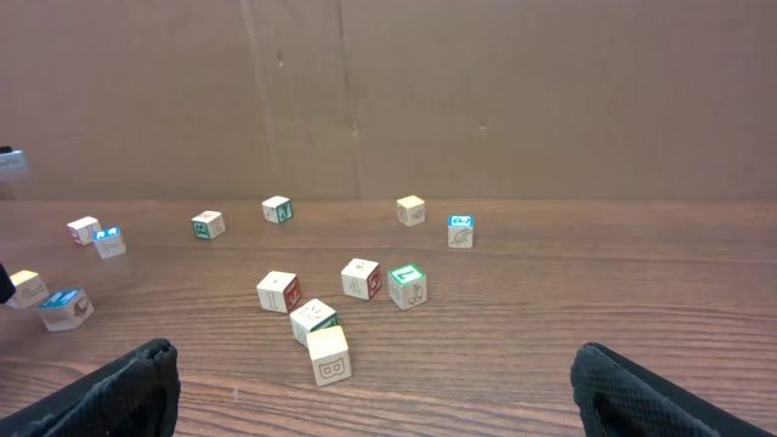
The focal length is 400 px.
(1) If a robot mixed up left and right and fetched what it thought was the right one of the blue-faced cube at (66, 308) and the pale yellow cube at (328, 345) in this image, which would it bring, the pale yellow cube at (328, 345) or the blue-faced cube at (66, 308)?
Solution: The blue-faced cube.
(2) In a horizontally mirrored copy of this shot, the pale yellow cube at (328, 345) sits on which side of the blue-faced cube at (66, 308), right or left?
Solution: Left.
